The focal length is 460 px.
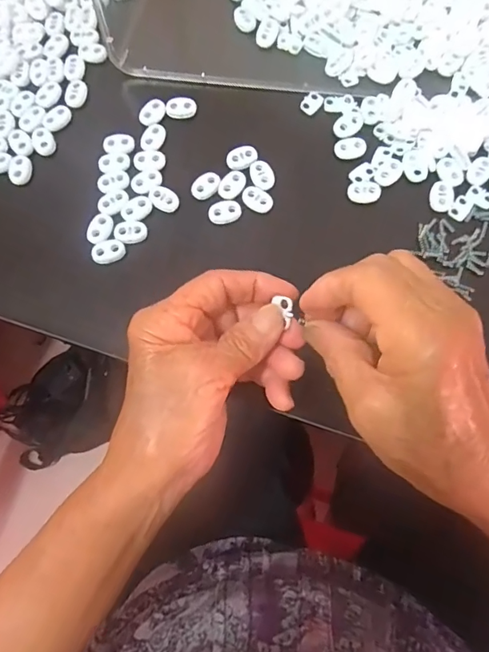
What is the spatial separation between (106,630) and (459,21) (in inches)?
20.88

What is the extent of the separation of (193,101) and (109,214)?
10.9cm

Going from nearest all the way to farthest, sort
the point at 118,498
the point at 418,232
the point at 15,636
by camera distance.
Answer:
the point at 118,498
the point at 15,636
the point at 418,232

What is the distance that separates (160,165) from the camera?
0.330m

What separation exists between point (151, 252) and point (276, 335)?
0.127 metres

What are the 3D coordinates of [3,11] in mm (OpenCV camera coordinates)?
(-187, -244, 354)

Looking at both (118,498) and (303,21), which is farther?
(303,21)

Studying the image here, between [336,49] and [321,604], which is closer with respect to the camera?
[321,604]

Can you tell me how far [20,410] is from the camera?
1.015 metres

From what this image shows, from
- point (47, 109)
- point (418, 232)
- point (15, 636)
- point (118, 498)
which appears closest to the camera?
point (118, 498)

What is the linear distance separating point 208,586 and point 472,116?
1.307 ft

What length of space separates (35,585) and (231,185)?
0.267 meters

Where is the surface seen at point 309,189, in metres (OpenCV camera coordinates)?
(0.046, -0.097, 0.323)

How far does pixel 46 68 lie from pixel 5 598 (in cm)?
35.9

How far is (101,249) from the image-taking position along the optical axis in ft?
1.018

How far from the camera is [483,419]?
7.36 inches

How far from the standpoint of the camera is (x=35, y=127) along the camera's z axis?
339mm

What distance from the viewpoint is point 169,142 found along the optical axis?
1.108 ft

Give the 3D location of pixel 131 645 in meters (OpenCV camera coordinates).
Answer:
(-0.079, 0.224, 0.321)

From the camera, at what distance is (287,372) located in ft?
0.802

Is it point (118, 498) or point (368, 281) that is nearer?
point (368, 281)

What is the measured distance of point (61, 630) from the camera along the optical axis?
239mm

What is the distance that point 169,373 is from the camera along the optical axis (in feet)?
0.703
